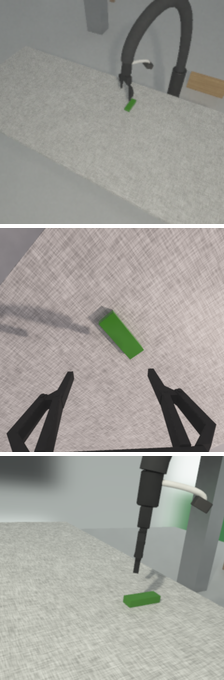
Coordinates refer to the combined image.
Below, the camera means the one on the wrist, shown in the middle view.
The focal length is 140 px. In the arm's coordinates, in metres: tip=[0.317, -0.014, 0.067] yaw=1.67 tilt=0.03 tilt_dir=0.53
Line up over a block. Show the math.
Block: at (120, 335)
Spot straight below the gripper: (109, 345)
Error right in the picture ≈ 0.020 m
Error up in the picture ≈ 0.028 m
Picture right, in the arm's axes = (cos(yaw), sin(yaw)) = (cos(1.67), sin(1.67)) = (-0.099, 0.995)
Picture up, in the arm's axes = (-sin(yaw), cos(yaw)) = (-0.995, -0.099)
Move = error right × picture right + error up × picture up = 0.020 × (-0.099, 0.995) + 0.028 × (-0.995, -0.099) = (-0.030, 0.017) m
Target = tip + move = (0.317, -0.014) + (-0.030, 0.017) = (0.287, 0.003) m
Length of the move = √((-0.030)² + 0.017²) = 0.034 m
Lined up before moving (within 0.02 m)? 0.034 ≥ 0.02, so no
